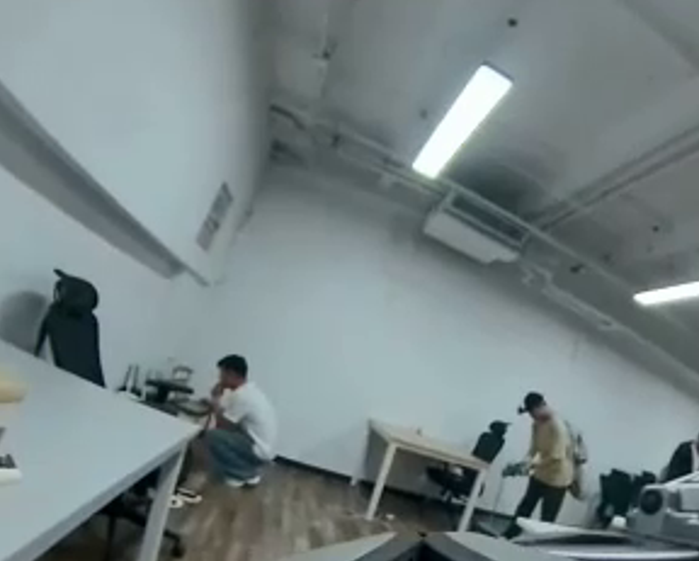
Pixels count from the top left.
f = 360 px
the depth at pixel 590,91 in meters? Tell me briefly.
Estimated at 2.25 m.
Could you estimate how far pixel 632,256 is from the camera in meters? Tell me briefly.
About 3.78 m.
Verify: pixel 413,178 has smaller depth from the camera than pixel 586,81. Reply YES or NO.
NO
